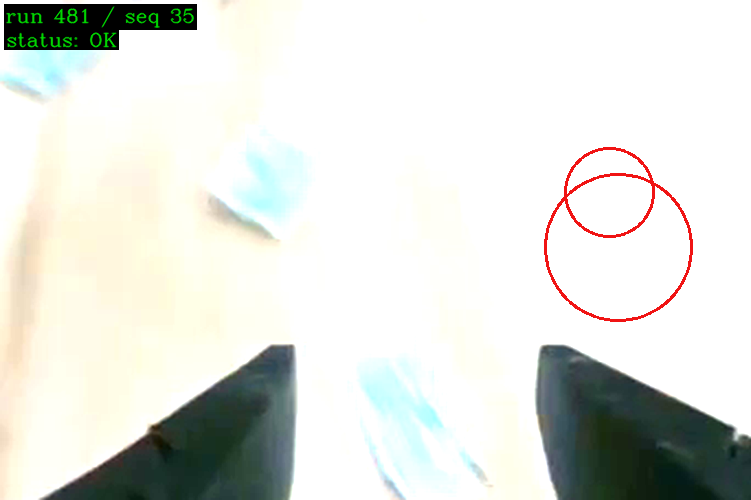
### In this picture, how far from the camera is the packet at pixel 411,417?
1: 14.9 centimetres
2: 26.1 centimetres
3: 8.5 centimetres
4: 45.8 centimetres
2

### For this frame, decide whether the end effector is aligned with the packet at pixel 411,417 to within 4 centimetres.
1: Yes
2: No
2

